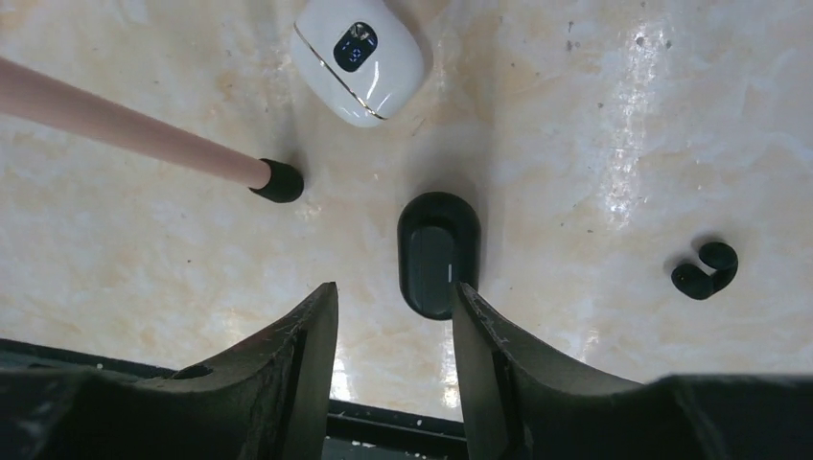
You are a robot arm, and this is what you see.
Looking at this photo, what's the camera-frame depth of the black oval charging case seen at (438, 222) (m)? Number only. 0.182
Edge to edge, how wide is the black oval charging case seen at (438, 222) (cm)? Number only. 3.7
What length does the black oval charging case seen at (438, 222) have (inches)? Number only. 2.5
